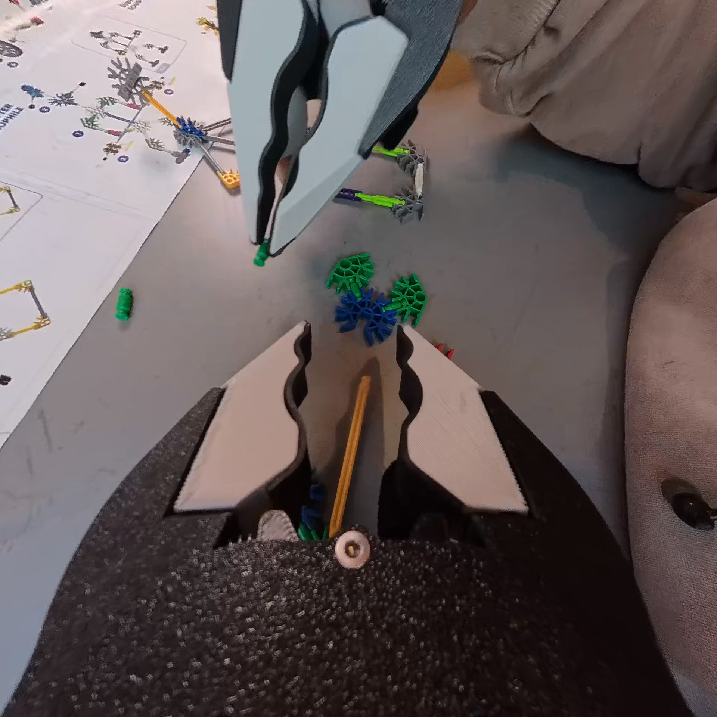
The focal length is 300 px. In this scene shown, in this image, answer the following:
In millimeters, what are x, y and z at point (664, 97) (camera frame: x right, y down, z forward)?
(212, -181, 208)

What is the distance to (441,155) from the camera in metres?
0.252

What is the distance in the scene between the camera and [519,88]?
21.5 centimetres

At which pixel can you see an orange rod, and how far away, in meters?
(351,446), 0.157 meters

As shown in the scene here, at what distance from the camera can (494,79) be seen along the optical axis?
21.1 centimetres

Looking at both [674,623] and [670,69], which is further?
[670,69]

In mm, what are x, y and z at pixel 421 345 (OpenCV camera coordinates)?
(25, -5, 118)

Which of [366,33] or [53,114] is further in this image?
[53,114]

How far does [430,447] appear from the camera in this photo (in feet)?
0.248

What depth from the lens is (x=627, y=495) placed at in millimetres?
171

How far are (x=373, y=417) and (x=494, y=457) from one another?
0.101 m

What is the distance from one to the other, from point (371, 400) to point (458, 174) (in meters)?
0.204

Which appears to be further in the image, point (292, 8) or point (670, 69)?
point (670, 69)

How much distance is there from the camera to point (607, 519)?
166 millimetres

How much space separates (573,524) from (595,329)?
201 mm

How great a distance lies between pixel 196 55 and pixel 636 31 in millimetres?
319

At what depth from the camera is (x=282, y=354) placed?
111 millimetres

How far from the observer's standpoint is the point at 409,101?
0.393 feet
